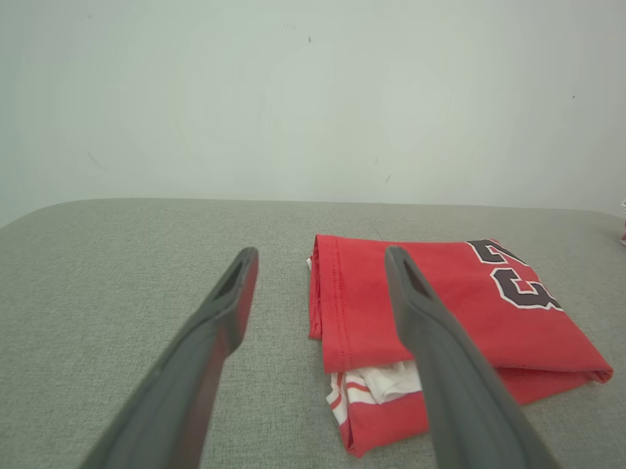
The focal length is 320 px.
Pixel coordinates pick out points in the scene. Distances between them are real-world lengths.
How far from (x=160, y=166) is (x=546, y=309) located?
64.8cm

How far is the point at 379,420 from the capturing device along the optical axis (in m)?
0.18

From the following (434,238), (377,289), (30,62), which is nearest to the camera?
(377,289)

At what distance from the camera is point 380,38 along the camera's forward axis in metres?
0.57

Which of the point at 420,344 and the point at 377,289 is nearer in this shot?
the point at 420,344

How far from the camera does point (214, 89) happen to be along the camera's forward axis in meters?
0.58

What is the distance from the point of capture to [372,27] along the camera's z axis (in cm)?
56.0

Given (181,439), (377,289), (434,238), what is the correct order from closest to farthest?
1. (181,439)
2. (377,289)
3. (434,238)

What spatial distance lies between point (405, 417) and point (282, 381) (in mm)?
84

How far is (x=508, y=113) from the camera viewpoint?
64.3 cm

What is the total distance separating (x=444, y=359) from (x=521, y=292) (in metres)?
0.23

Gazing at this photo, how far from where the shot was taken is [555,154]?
68.9 centimetres

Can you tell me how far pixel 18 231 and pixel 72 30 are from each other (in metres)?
0.36

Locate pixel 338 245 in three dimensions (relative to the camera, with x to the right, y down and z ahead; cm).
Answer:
(2.4, 1.1, 29.1)

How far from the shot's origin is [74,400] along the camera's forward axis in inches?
7.74

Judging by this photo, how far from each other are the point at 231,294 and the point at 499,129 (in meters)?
0.74

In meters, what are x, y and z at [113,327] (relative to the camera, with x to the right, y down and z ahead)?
(-0.158, 0.074, 0.247)

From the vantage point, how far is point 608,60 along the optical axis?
61.4 centimetres

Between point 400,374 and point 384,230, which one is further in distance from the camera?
point 384,230

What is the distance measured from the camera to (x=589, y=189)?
73.4 centimetres

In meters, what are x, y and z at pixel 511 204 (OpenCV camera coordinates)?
(0.465, -0.071, 0.731)

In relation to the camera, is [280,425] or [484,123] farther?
[484,123]

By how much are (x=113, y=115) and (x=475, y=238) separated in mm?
642
